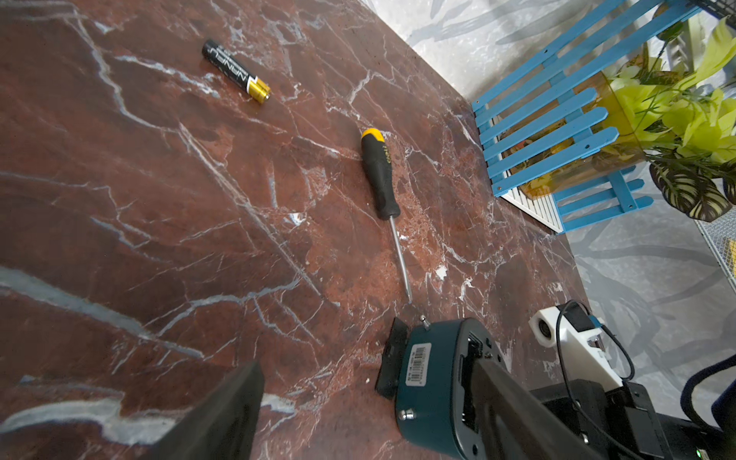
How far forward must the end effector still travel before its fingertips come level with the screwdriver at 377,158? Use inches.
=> Looks like 7.2 in.
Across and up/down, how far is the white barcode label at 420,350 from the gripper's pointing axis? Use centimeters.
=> To center the white barcode label at 420,350 on the tool axis, the gripper moves 4.3 cm to the right and 8.5 cm down.
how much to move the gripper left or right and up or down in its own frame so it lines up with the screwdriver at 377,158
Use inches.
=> The alignment correction needed for the screwdriver at 377,158 in gripper coordinates is 0.4 in to the right and 1.3 in up.
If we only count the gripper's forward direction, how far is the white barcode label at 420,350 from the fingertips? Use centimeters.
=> 8.0 cm or so.
